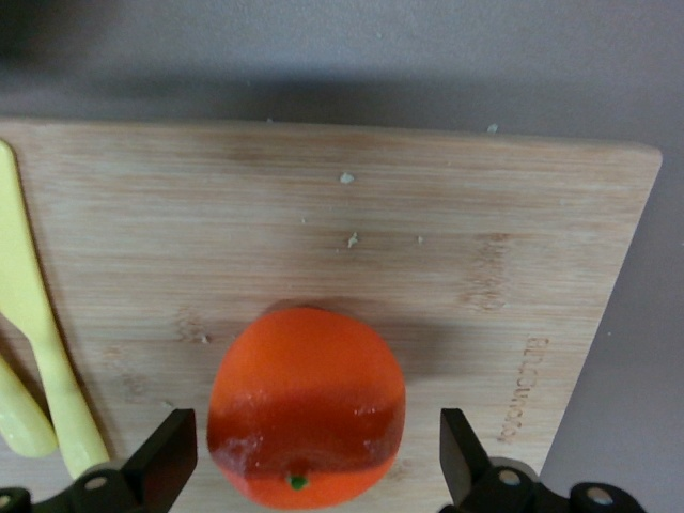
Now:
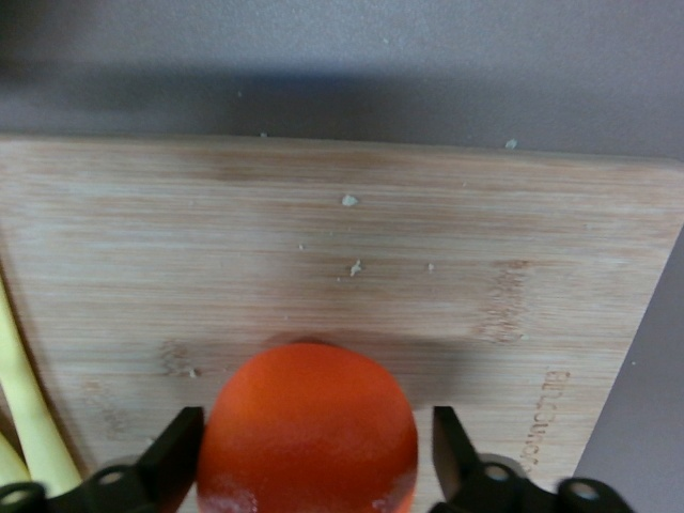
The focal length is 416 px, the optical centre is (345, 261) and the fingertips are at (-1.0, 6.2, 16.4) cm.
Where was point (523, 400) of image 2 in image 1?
[506, 365]
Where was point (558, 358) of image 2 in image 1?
[538, 325]
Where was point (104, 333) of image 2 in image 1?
[124, 302]
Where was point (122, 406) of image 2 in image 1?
[140, 371]
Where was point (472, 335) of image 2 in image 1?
[459, 303]
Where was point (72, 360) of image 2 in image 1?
[95, 327]
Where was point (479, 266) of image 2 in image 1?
[464, 239]
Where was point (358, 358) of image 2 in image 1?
[353, 326]
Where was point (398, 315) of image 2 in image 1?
[391, 284]
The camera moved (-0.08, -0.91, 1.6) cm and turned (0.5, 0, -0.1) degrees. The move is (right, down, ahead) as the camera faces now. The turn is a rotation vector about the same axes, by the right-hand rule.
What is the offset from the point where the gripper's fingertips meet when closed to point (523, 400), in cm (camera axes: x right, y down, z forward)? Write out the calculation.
Match in image 1: (506, 365)
Lens distortion: small
Corrected for the turn = (506, 365) rotated by (-0.5, 0, 0.1) degrees = (506, 369)
Disparity in y = 369 - 400 = -31 px
Pixels from centre = 369 - 261 = 108 px
Depth = (focal length · move down - pixels from centre · move ahead) / disparity = (416 · (-0.91) - 108 · 1.6) / (-31) = (-378.56 - 172.8) / (-31) = -551.36 / (-31) = 17.8 cm
Right of the camera = (x - centre x) · depth / focal length = (523 - 345) · 17.8 / 416 = 7.6 cm
Down from the camera = (y - centre y) · depth / focal length = (400 - 261) · 17.8 / 416 = 5.9 cm
From the fingertips = (right, down, depth) - fingertips = (7.6, 5.9, 17.8) - (-1.0, 6.2, 16.4) = (8.6, -0.3, 1.4) cm
Between the fingers? no
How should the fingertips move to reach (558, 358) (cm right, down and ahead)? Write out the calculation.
Match in image 1: (538, 325)
Lens distortion: small
Corrected for the turn = (538, 325) rotated by (-0.5, 0, 0.1) degrees = (538, 329)
Disparity in y = 329 - 358 = -29 px
Pixels from centre = 329 - 261 = 68 px
Depth = (focal length · move down - pixels from centre · move ahead) / disparity = (416 · (-0.91) - 68 · 1.6) / (-29) = (-378.56 - 108.8) / (-29) = -487.36 / (-29) = 16.8 cm
Right of the camera = (x - centre x) · depth / focal length = (558 - 345) · 16.8 / 416 = 8.6 cm
Down from the camera = (y - centre y) · depth / focal length = (358 - 261) · 16.8 / 416 = 3.9 cm
From the fingertips = (right, down, depth) - fingertips = (8.6, 3.9, 16.8) - (-1.0, 6.2, 16.4) = (9.6, -2.3, 0.4) cm
Between the fingers? no
